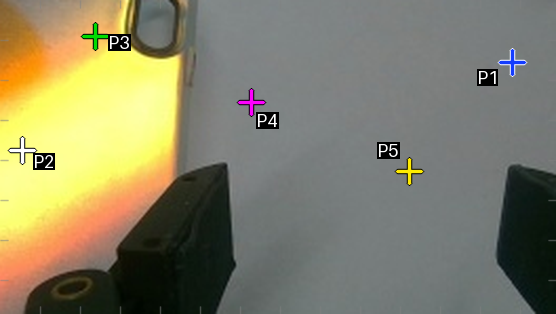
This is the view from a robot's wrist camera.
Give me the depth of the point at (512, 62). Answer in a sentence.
The camera sees the point at (512, 62) at a depth of 23.9 cm.
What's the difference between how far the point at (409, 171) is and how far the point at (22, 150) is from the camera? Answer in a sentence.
The additional distance from the camera to the point at (409, 171), beyond the point at (22, 150), is 3.8 cm.
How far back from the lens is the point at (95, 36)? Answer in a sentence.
The point at (95, 36) lies at roughly 16.9 cm from the camera.
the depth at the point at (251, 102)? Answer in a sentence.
From the viewpoint of this photo, the point at (251, 102) is 18.2 cm away.
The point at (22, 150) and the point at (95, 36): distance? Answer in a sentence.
A straight line from the point at (22, 150) to the point at (95, 36) would be 4.8 cm long.
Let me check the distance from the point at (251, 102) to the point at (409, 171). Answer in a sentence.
The straight-line distance between the point at (251, 102) and the point at (409, 171) is 7.0 cm.
